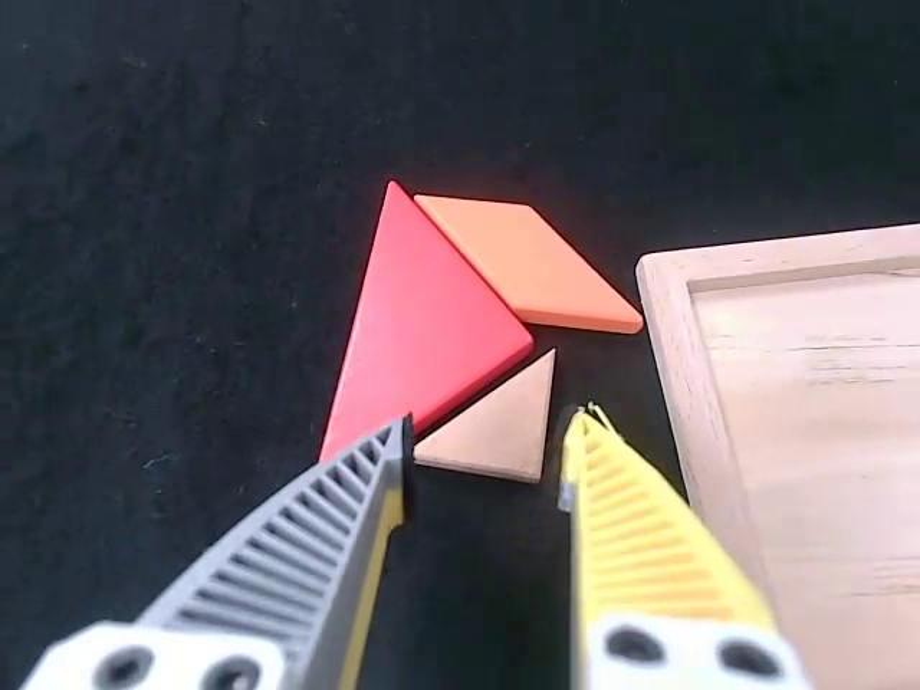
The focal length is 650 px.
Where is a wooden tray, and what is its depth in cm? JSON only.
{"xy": [787, 338], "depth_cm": 17.3}
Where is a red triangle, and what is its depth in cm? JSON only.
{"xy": [433, 331], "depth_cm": 16.8}
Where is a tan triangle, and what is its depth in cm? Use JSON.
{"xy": [496, 439], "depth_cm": 15.9}
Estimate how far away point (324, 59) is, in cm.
22.1
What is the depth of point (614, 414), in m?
0.167
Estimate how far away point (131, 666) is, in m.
0.073
